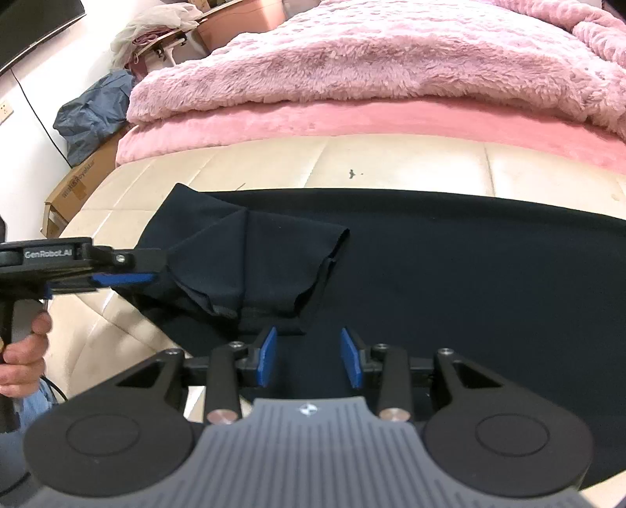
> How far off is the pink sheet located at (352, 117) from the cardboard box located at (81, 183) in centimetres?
~125 centimeters.
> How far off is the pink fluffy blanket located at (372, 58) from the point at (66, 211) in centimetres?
~132 centimeters.
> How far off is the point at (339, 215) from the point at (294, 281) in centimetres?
~8 centimeters.
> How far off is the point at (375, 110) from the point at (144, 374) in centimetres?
~40 centimeters.
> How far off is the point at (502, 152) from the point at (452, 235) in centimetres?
~16 centimeters.
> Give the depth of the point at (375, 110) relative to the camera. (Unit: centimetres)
~36 centimeters.
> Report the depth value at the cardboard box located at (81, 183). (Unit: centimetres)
~99 centimeters.
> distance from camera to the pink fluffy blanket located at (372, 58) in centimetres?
~34 centimeters.
